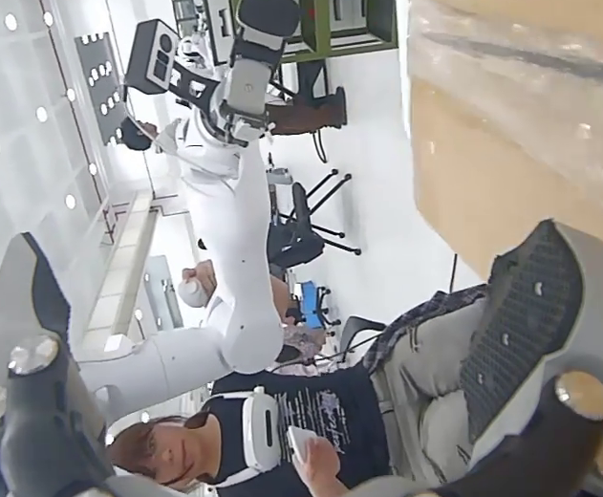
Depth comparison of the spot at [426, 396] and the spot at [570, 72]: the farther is the spot at [426, 396].
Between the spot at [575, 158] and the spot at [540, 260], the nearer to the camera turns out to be the spot at [540, 260].
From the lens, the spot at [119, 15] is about two hundred thirty-five inches away.
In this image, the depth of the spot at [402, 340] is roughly forty-five inches.
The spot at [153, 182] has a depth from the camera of two hundred sixty-four inches.
